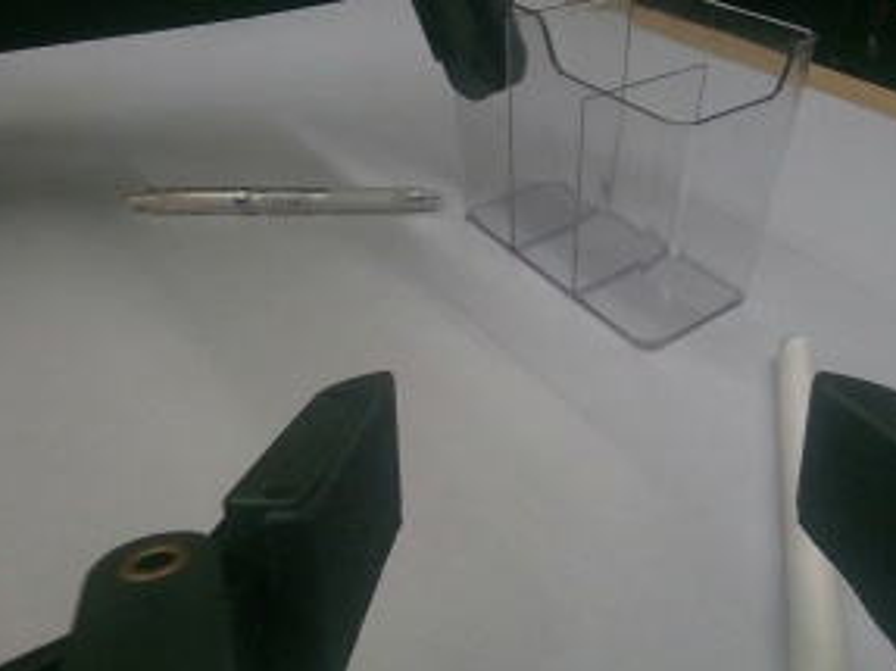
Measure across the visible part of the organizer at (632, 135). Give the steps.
Physical span ≈ 12.8 cm
Opposite edges: (459, 115), (770, 199)
Span in the image = sqrt((770 - 459)^2 + (199 - 115)^2) = 322 px
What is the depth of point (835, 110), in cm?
42.1
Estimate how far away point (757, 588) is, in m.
0.182
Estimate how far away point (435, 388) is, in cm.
23.6
